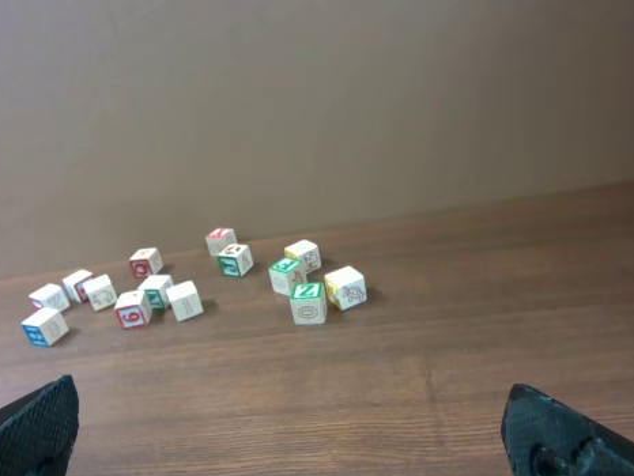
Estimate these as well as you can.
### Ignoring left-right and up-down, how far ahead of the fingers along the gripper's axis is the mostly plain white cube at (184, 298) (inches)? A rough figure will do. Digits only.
13

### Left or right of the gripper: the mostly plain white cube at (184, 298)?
left

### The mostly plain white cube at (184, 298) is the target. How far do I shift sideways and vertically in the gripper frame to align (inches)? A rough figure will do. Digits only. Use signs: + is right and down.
[-5, 7]

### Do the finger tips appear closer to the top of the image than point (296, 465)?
yes

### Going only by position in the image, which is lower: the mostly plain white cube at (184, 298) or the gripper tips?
the gripper tips

